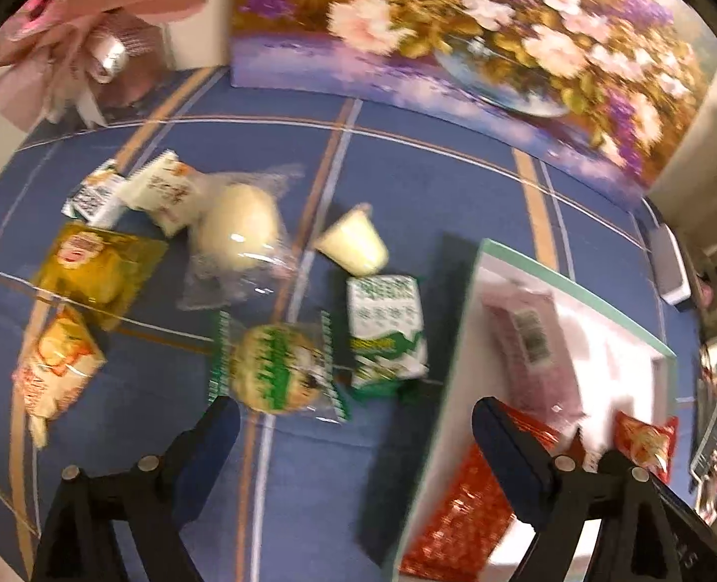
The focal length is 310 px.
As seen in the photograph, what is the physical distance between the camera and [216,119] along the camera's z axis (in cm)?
26.4

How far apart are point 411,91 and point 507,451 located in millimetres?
343

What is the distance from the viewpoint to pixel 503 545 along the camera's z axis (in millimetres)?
136

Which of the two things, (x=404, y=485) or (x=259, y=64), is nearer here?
(x=404, y=485)

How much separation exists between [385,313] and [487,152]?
24.5 centimetres

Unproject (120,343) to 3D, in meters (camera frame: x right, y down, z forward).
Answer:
(-0.163, 0.032, 0.160)

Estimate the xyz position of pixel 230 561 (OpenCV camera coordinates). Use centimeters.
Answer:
(-7.6, 15.9, 11.5)

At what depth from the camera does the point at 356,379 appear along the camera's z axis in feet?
0.507

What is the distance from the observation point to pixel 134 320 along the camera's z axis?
0.554 feet

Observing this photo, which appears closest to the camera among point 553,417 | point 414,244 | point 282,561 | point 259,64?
point 282,561

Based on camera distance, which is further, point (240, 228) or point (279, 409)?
point (240, 228)

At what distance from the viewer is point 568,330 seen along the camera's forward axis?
0.692 feet

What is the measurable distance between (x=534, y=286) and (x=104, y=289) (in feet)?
1.027

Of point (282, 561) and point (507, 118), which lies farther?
point (507, 118)

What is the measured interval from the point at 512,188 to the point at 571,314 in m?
0.140

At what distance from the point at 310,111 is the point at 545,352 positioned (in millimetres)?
306

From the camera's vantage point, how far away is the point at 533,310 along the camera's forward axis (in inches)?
6.88

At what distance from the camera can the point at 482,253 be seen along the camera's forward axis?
0.191m

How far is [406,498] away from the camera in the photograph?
0.491 feet

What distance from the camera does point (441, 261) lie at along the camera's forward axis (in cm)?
22.1

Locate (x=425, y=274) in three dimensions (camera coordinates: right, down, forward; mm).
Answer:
(47, -12, 214)

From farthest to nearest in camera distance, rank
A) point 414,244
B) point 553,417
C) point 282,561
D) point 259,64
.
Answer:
point 259,64, point 414,244, point 553,417, point 282,561

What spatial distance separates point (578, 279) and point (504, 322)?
138 mm
